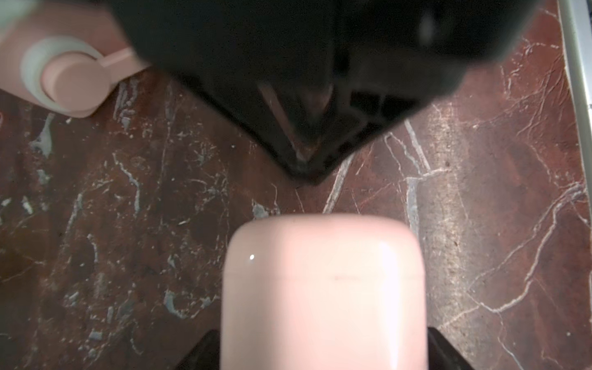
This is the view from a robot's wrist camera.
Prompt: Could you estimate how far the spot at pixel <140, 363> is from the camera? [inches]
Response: About 6.0 inches.

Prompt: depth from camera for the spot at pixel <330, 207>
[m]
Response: 0.148 metres or so.

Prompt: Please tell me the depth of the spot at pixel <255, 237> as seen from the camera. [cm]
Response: Looks like 7.9 centimetres.

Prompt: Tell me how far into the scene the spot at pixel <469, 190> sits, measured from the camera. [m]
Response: Looks like 0.138 metres.

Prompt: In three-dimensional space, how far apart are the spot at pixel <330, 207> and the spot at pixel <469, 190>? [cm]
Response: Best guess: 7.4 centimetres.

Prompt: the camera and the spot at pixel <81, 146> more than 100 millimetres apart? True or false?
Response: True

